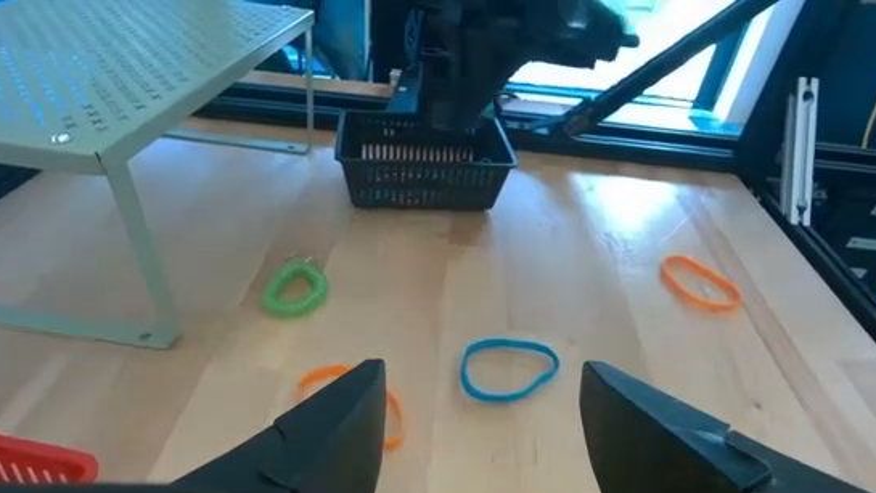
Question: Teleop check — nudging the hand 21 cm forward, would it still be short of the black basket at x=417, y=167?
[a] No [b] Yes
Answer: b

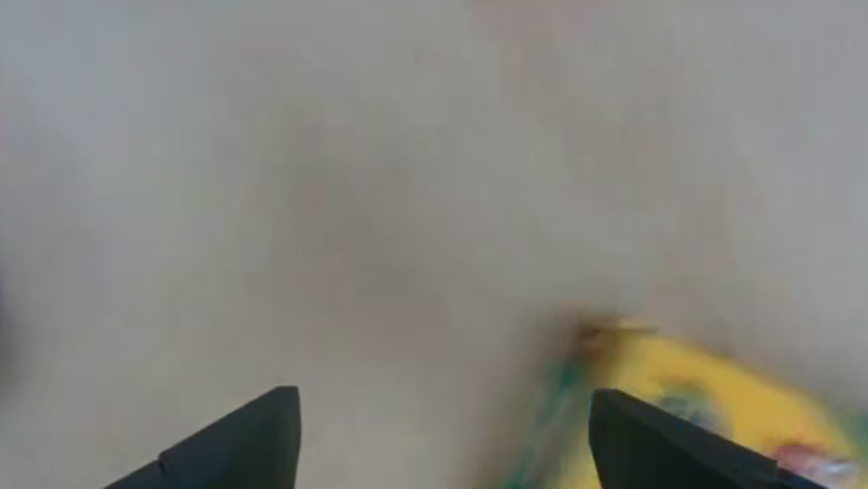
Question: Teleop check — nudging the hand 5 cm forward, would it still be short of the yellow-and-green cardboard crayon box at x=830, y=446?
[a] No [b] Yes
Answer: a

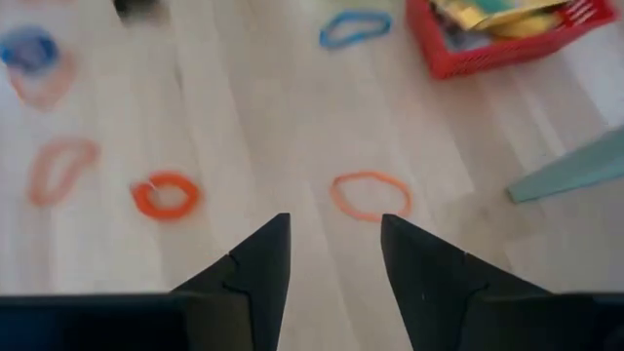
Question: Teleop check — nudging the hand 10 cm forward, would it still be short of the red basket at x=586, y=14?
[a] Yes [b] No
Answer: a

